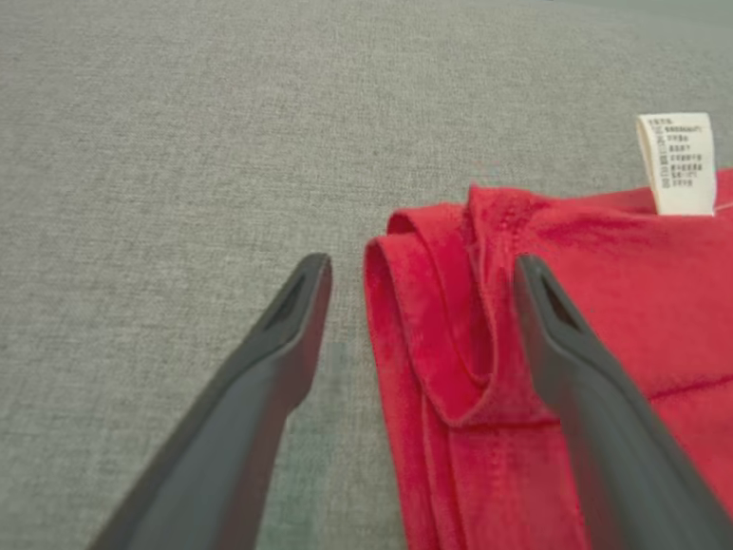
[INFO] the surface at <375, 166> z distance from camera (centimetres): 17
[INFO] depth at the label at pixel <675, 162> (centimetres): 12
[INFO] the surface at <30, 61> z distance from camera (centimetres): 20
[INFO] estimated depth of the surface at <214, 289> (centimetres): 14
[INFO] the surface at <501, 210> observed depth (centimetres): 11
